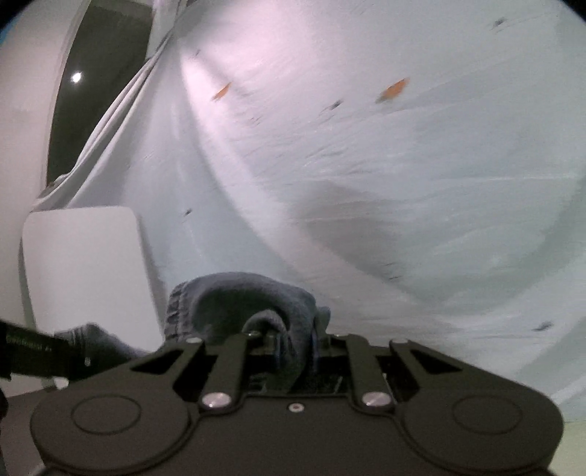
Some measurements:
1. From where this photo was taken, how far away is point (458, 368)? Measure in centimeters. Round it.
7 cm
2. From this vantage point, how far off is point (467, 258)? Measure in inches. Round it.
13 in
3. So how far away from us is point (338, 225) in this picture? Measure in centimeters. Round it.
44 cm
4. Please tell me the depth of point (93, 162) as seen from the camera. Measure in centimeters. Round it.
69 cm
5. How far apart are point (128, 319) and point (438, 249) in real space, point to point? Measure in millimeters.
706 mm
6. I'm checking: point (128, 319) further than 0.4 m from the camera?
yes
